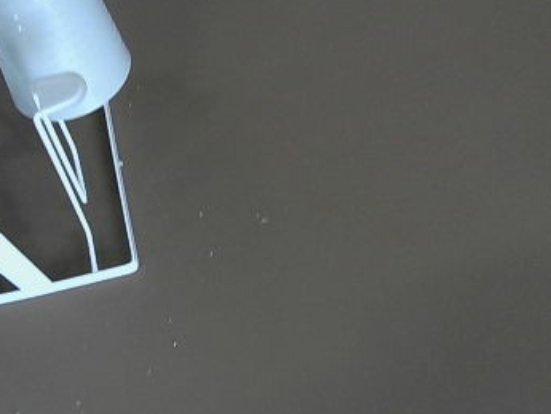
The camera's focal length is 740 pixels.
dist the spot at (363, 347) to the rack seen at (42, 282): 0.21 m.
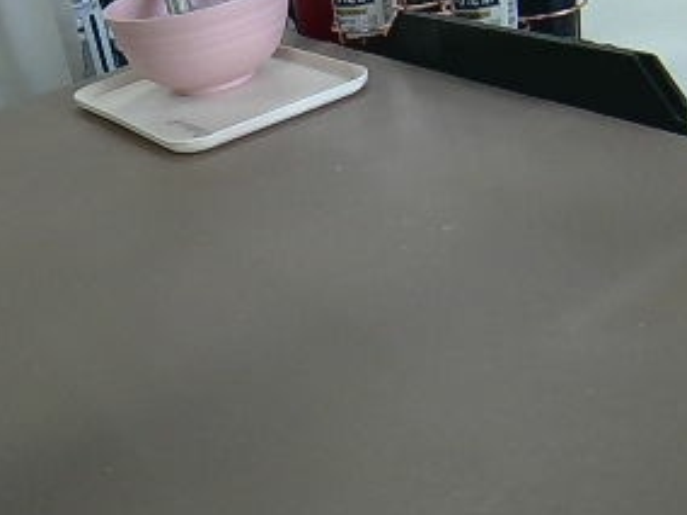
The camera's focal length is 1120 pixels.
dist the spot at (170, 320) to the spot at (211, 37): 0.47 m.
